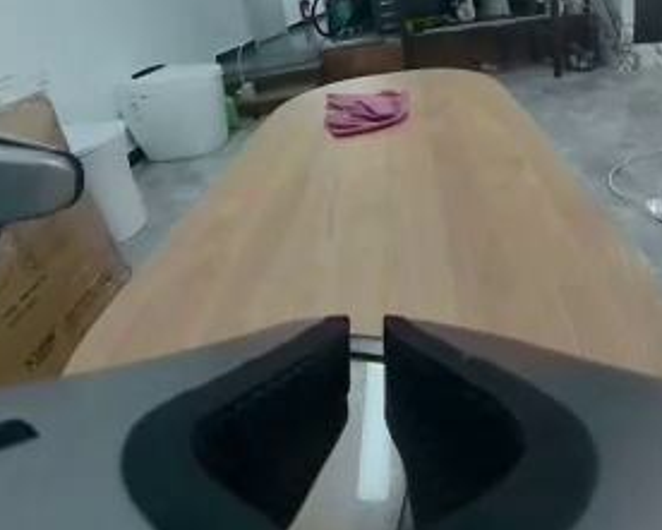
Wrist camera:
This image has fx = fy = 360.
[request] Point to a pink cloth. Not visible? Then just say "null".
[reply] (370,113)
